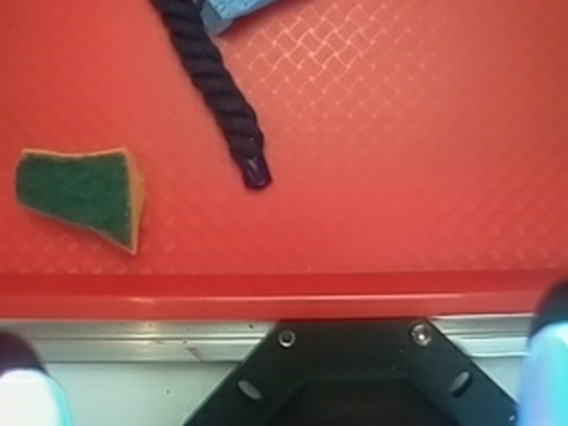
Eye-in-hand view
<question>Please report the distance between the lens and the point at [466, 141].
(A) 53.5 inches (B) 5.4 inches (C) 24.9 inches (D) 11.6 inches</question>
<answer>D</answer>
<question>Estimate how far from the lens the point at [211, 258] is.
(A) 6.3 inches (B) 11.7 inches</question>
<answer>B</answer>
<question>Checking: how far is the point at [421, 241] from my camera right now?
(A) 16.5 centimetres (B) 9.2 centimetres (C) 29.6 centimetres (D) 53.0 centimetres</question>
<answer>C</answer>
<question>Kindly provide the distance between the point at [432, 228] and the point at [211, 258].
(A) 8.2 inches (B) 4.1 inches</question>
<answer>B</answer>
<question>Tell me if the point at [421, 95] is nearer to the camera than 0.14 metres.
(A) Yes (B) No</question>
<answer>B</answer>
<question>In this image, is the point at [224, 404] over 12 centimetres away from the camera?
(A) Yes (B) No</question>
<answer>A</answer>
